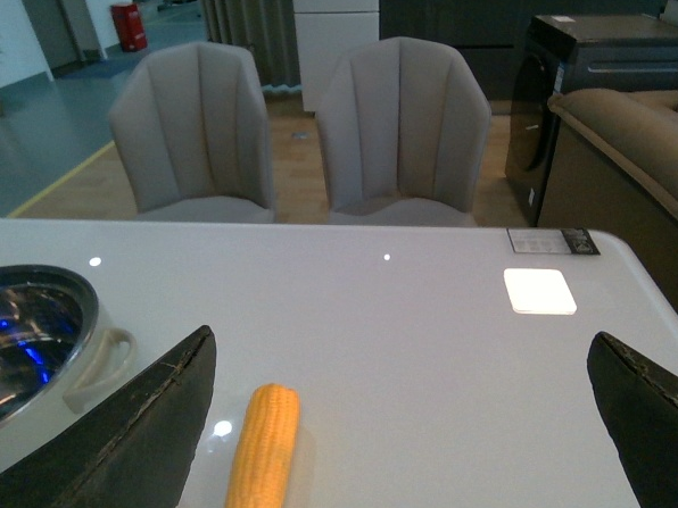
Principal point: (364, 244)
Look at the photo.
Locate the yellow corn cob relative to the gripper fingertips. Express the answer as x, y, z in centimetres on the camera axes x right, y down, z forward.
(-9.4, 16.2, 27.7)
